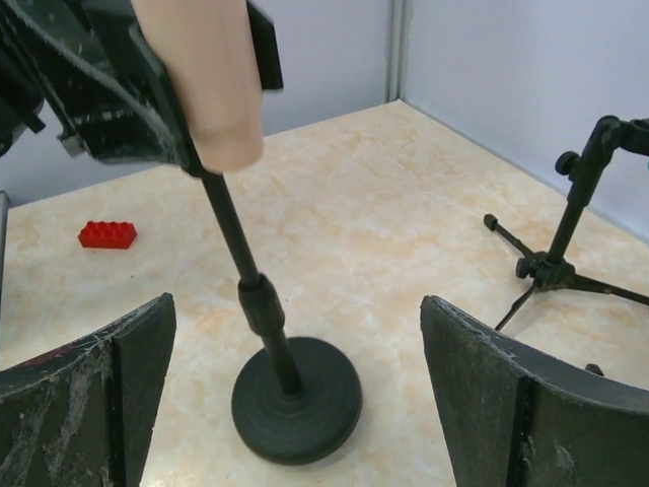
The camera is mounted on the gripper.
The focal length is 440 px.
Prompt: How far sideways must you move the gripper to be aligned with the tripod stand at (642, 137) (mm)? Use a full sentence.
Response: Compared with the fingertips, the tripod stand at (642, 137) sits off to the side by 261 millimeters right.

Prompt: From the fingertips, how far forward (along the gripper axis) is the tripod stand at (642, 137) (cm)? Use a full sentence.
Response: Measured along the approach axis, the fingertips are short of the tripod stand at (642, 137) by 19.9 centimeters.

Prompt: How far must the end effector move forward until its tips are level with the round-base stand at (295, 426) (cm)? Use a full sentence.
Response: In the gripper's forward direction, the gap from the tips to the round-base stand at (295, 426) measures 3.5 centimeters.

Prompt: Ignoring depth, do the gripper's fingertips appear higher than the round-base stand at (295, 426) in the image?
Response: Yes.

